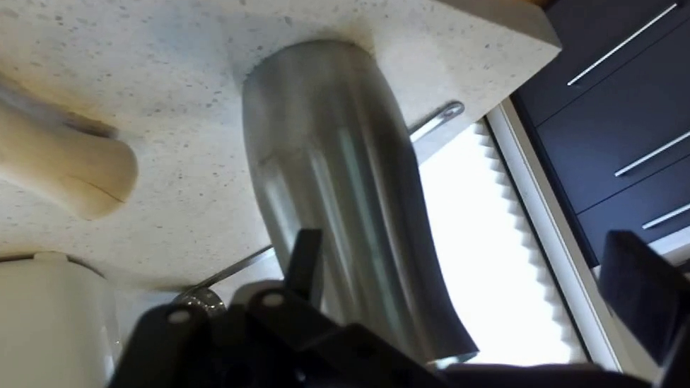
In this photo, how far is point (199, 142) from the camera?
31.1 cm

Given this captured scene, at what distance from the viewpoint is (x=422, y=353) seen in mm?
211

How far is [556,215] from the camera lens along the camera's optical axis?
4.498 feet

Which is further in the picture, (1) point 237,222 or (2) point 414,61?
(1) point 237,222

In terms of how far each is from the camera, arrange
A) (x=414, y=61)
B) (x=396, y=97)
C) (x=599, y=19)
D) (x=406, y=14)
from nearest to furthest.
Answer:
(x=406, y=14) → (x=414, y=61) → (x=396, y=97) → (x=599, y=19)

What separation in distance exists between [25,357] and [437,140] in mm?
320

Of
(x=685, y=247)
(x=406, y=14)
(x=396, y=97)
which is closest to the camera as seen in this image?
(x=406, y=14)

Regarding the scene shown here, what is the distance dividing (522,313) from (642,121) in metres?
0.553

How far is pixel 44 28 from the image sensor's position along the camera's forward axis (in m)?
0.212

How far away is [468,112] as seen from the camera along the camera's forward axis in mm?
358

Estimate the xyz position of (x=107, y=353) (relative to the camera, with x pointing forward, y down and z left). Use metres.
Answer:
(0.400, 0.120, 0.179)

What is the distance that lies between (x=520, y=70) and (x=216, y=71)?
189mm

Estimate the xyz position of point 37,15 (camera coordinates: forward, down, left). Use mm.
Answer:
(206, -70, 121)

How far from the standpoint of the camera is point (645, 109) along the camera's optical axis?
123.7 cm

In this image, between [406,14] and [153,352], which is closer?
[153,352]

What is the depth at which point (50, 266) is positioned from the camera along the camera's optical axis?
1.270 ft

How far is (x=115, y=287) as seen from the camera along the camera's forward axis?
485 mm

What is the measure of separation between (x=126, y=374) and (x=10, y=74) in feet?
0.635

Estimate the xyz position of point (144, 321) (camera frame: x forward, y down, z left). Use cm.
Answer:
(10.5, 2.5, 4.0)

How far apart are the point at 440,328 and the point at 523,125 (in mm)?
1413

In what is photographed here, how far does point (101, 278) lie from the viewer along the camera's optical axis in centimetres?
43.9

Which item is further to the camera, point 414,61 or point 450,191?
point 450,191

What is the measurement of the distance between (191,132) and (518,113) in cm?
139.3
